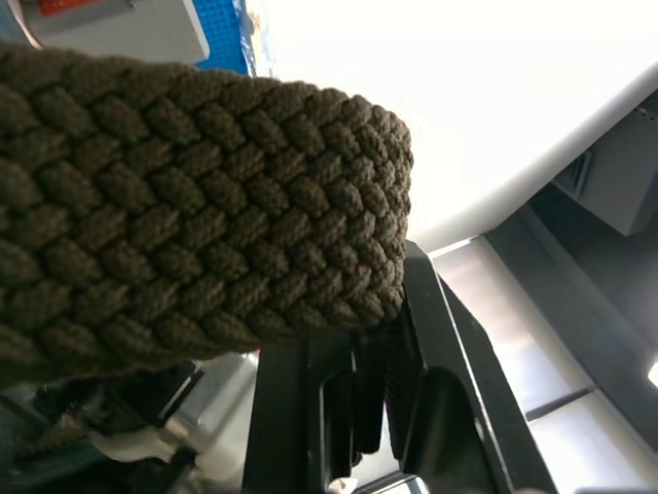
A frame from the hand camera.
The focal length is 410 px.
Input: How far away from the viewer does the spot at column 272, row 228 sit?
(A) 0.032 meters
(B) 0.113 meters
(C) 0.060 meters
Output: C
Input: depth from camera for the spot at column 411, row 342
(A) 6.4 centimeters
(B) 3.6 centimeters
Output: A
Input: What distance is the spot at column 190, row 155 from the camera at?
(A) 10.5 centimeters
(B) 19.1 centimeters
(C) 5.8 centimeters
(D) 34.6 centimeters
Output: C
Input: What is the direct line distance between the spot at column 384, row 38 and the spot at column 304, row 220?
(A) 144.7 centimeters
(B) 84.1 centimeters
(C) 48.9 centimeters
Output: B
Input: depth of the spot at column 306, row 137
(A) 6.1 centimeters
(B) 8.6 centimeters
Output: A
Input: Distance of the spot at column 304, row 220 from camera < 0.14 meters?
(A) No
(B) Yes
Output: B
